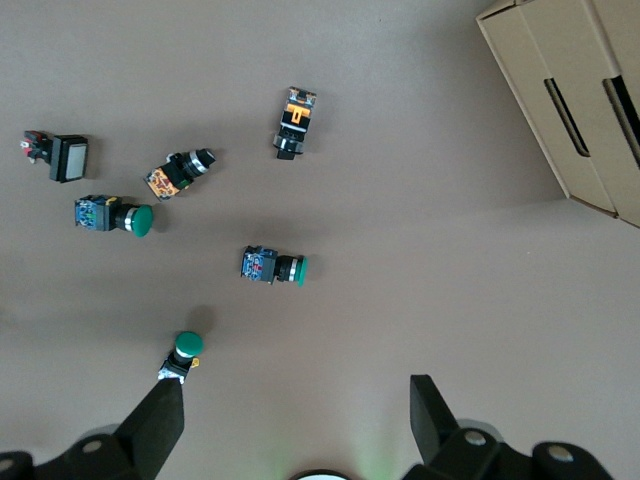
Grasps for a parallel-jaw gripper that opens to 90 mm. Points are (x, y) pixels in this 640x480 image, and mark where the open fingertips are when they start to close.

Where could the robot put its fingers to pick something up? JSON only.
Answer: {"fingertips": [[118, 233], [119, 189]]}

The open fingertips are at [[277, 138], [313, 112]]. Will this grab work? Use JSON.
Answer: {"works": false, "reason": "too_narrow"}

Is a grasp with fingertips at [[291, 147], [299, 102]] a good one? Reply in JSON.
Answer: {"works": false, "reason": "too_narrow"}

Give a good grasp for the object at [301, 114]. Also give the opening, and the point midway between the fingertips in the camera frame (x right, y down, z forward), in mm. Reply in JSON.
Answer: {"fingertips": [[273, 119], [316, 132]], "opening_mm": 50, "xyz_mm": [-30, -128, 428]}

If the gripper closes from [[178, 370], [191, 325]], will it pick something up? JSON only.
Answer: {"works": true}

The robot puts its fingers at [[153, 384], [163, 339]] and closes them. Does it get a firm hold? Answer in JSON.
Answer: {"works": false, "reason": "slips"}

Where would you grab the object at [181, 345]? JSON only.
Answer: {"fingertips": [[166, 345], [206, 355]]}

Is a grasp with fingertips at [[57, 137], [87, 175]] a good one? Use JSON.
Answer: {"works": false, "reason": "slips"}

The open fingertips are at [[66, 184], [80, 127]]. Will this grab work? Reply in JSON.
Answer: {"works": true}

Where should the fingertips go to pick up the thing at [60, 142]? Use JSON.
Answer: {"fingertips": [[50, 149], [94, 163]]}

